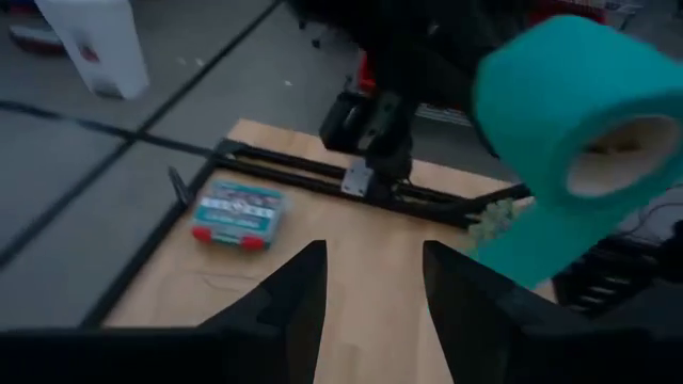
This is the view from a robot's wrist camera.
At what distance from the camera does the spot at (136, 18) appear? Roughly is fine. 2.86 m
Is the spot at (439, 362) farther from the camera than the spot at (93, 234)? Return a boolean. false
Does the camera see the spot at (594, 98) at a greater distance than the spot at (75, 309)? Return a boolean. false
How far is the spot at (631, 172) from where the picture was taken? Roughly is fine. 0.11 m
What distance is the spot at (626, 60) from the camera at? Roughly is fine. 0.10 m
